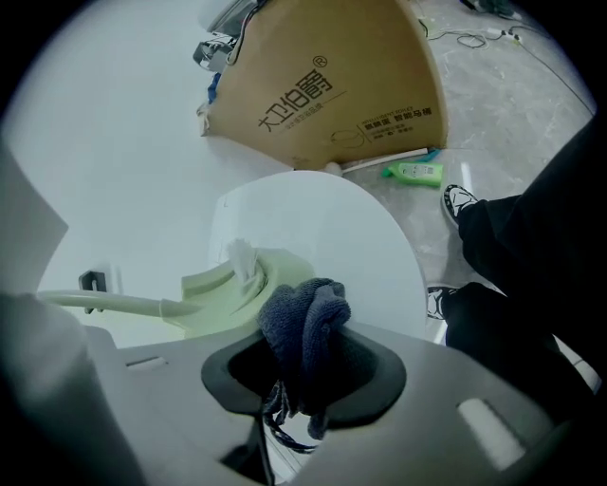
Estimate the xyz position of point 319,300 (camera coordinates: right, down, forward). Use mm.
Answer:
(10, 34, 88)

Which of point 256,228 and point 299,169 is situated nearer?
point 256,228

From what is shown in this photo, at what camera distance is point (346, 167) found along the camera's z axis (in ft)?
2.154

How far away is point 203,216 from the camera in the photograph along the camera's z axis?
59.9 centimetres

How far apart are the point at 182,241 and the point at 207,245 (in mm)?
120

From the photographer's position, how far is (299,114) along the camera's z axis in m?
0.395

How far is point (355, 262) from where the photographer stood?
0.109 meters

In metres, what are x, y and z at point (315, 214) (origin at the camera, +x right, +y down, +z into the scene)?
(0.012, -0.033, 0.143)

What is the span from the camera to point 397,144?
1.393 ft

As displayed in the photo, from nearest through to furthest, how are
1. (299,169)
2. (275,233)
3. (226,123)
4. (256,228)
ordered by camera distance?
(275,233) → (256,228) → (226,123) → (299,169)

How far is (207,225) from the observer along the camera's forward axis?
2.029 feet

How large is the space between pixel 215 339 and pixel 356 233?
0.119 metres

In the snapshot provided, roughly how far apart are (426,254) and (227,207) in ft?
2.209

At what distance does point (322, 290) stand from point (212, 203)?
0.735 metres

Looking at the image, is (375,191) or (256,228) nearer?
(256,228)

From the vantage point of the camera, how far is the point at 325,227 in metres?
0.133

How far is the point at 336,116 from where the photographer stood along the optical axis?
37.4 centimetres
